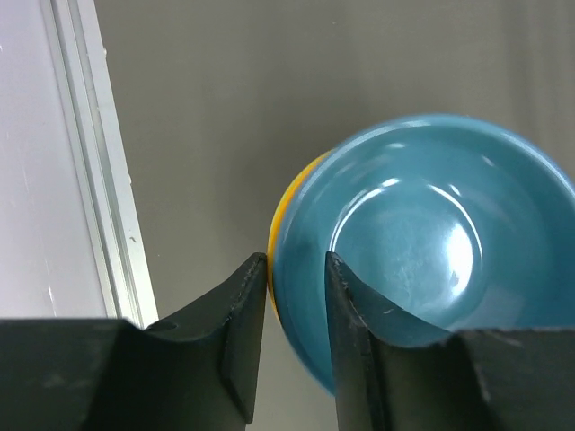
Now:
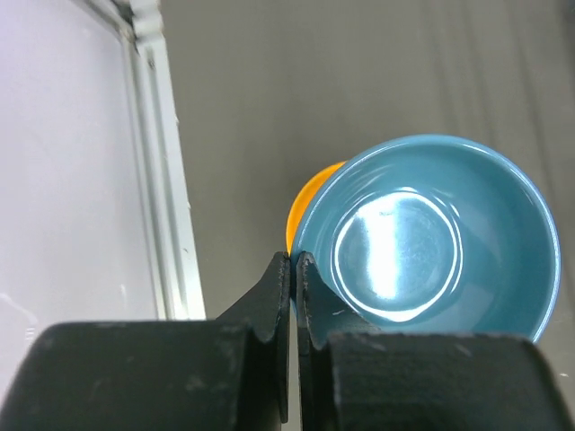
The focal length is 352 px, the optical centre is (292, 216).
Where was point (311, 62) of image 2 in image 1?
out of view
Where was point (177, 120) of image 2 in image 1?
[106, 53]
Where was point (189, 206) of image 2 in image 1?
[130, 180]
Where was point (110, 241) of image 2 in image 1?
[23, 228]
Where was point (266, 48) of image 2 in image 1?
out of view
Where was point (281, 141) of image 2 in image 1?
[257, 86]
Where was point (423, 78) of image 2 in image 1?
out of view
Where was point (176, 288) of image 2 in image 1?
[123, 286]
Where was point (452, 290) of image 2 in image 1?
moved
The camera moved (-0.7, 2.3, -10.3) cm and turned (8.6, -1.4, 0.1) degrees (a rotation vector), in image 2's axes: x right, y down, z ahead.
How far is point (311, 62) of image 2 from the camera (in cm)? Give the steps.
Match in image 1: out of view, so can't triangulate
Depth ≈ 34.9 cm
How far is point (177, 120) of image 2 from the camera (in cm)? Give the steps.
Match in image 1: (106, 53)
Lens distortion: small
Corrected for the turn = (106, 53) rotated by (-8.6, 1.4, -0.1) degrees = (126, 115)
Disparity in x = 126 - 177 = -51 px
Pixels from centre = 126 - 292 = -166 px
Depth = (focal length × move right - pixels from centre × move ahead) / disparity = (352 × (-0.7) - (-166) × (-10.3)) / (-51) = (-246.4 - 1709.8) / (-51) = -1956.2 / (-51) = 38.4 cm
